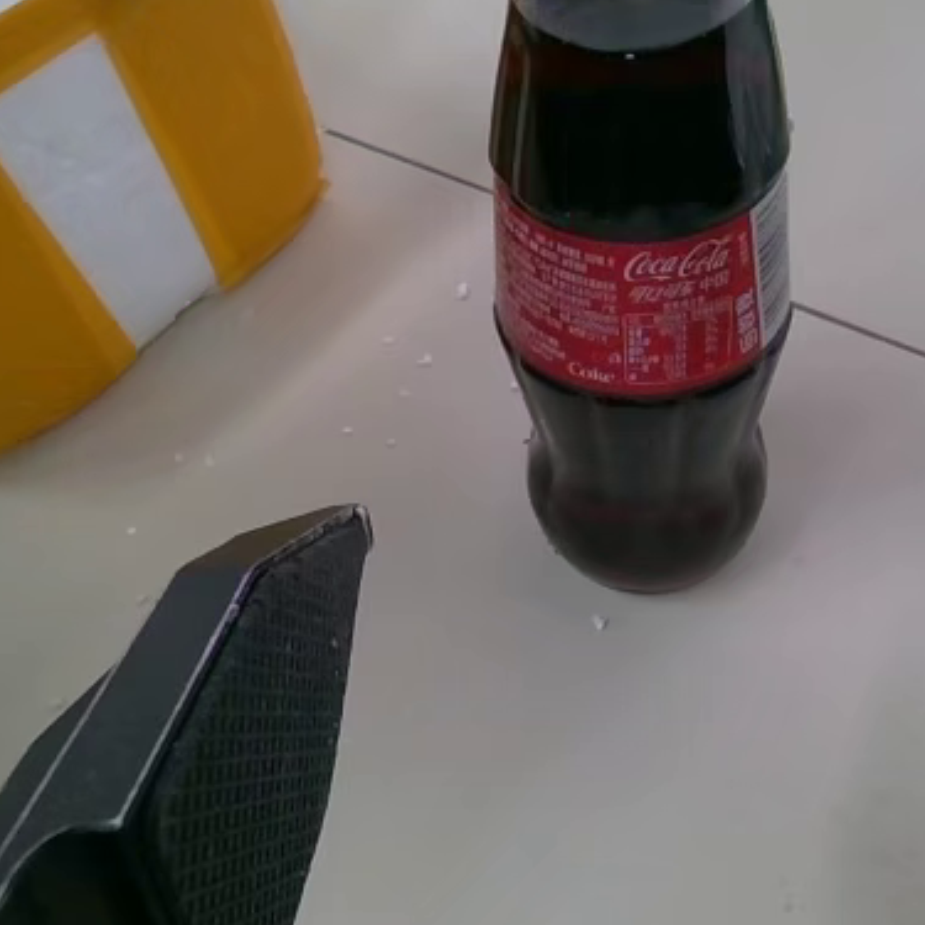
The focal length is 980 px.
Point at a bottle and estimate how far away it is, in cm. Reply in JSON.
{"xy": [637, 146], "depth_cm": 14.1}
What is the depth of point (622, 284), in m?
0.15
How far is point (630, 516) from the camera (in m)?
0.21
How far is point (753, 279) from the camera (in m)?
0.16
